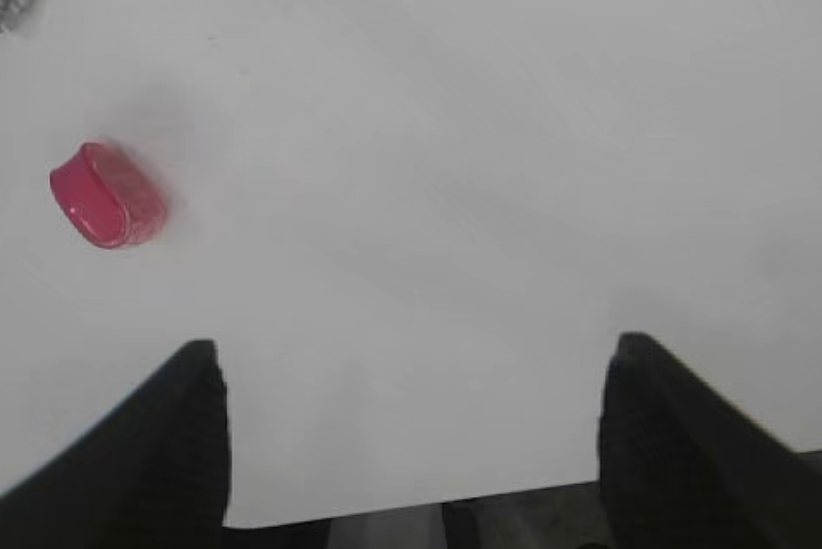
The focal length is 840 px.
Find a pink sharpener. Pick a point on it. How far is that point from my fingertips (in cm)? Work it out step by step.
Where the fingertips would meet: at (409, 362), depth: about 12.1 cm
Pink sharpener: at (110, 200), depth: about 29.2 cm
Forward = object depth - fingertip depth = 29.2 - 12.1 = 17.1 cm
Right of the fingertips: about -10.5 cm
Down from the fingertips: about -2.0 cm
Total distance = sqrt(forward^2 + right^2 + down^2) = sqrt(17.1^2 + (-10.5)^2 + (-2.0)^2) = 20.2 cm
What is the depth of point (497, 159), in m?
0.321
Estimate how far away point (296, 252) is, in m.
0.328
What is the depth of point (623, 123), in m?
0.318
